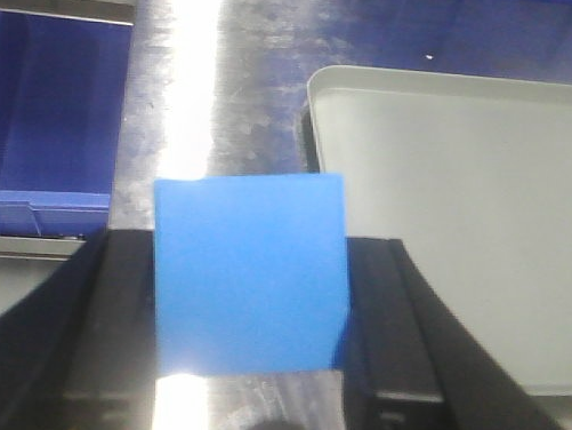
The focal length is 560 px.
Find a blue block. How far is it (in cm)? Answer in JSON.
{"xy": [251, 257], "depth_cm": 9.9}
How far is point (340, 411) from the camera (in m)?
0.297
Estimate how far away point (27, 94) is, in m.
1.129
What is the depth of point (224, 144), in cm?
39.6
